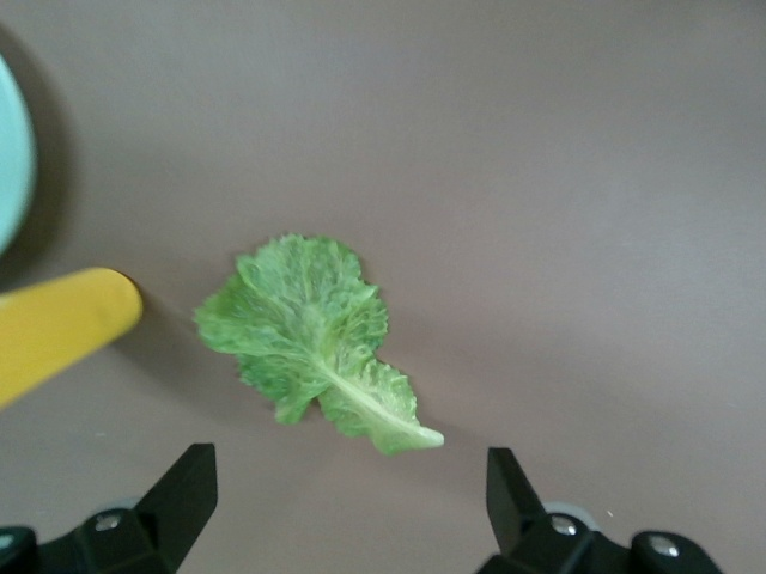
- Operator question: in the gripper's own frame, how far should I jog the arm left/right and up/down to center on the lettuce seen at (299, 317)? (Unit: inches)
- left: 1.7in; up: 1.0in
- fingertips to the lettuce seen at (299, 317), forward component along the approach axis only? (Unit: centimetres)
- around 13.6cm
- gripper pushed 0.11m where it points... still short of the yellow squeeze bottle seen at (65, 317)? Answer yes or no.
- no
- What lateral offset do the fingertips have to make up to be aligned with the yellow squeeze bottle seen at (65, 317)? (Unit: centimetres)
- left: 15.4cm
